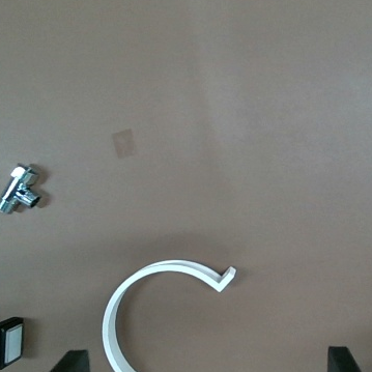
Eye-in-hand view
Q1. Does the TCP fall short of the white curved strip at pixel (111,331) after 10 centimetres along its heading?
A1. yes

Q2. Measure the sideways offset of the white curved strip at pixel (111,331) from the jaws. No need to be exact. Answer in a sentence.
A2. The side offset from the fingertips to the white curved strip at pixel (111,331) works out to 14 centimetres left.

